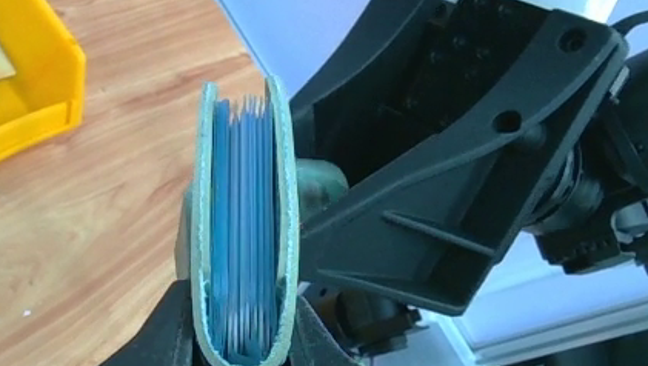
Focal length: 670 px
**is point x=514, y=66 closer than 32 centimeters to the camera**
yes

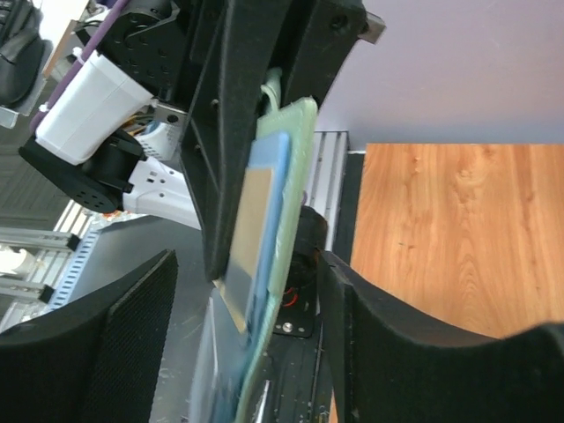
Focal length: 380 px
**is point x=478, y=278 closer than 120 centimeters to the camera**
yes

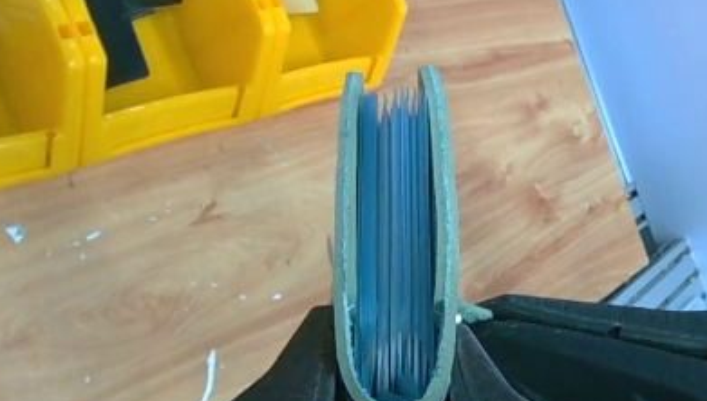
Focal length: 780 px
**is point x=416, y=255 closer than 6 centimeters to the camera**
no

